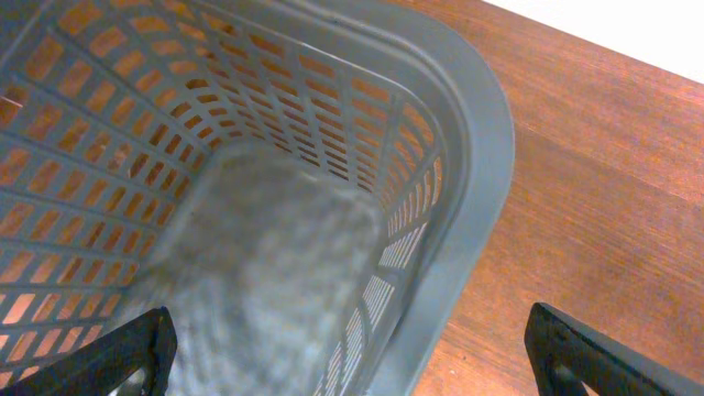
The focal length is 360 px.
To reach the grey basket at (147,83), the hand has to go left.
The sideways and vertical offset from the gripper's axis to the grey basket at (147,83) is 0.176 m left and 0.028 m up.
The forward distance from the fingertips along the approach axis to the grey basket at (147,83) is 0.246 m.
